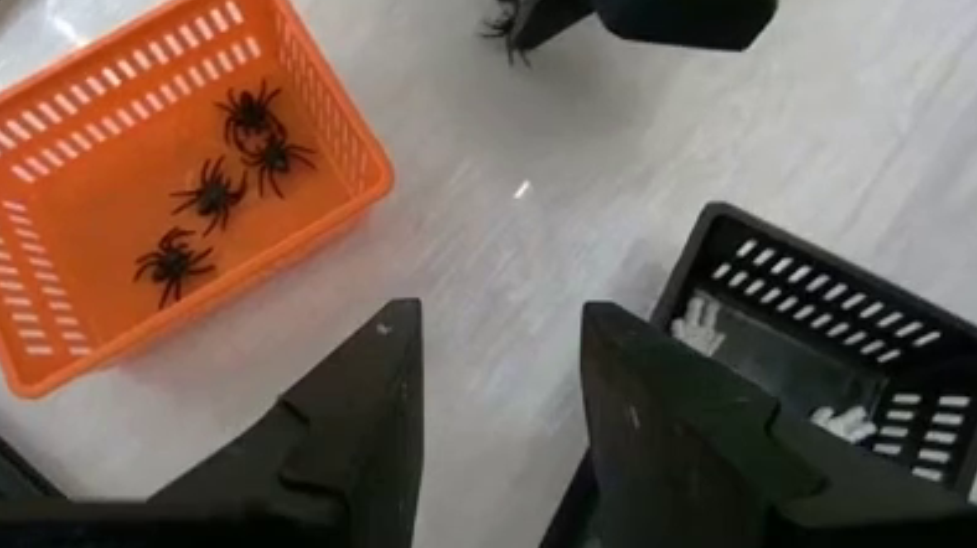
Fingertips to the orange slotted plastic tray at (40, 226): how far?
=> about 11.5 inches
